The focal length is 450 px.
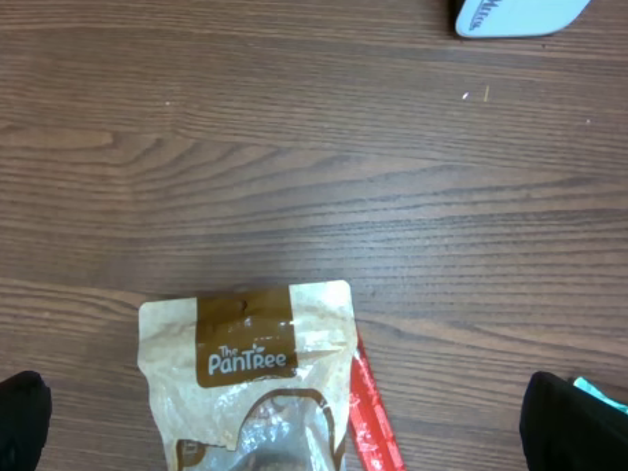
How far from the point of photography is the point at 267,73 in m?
0.354

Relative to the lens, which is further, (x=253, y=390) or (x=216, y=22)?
(x=216, y=22)

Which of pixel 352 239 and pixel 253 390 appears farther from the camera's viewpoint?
pixel 352 239

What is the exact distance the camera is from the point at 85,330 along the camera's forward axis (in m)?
0.324

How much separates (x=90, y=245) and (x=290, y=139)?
6.90 inches

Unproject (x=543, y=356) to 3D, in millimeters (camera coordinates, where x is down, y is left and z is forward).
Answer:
(89, -168, 339)

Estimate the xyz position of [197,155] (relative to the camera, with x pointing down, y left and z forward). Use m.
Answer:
(-0.062, 0.092, 0.343)

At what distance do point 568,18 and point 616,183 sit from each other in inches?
5.06

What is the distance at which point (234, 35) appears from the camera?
0.356m

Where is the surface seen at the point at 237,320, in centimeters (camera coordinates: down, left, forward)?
(6.0, 5.5, 31.1)

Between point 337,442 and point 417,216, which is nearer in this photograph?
point 337,442

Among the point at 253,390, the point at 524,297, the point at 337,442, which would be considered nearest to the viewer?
the point at 253,390

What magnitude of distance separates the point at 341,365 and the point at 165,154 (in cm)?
20.8

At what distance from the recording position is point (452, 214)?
1.141 feet

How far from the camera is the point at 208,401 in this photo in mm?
298

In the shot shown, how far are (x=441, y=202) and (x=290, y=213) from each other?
115 millimetres

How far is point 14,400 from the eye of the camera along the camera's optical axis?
78 millimetres

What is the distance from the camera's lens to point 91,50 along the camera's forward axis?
1.143 ft

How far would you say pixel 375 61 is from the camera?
0.359 metres

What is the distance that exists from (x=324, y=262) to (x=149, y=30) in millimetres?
235

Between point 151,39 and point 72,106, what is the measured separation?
84mm

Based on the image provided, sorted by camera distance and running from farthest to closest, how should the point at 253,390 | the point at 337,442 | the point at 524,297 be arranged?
1. the point at 524,297
2. the point at 337,442
3. the point at 253,390

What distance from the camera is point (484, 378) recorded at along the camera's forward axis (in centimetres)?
33.6
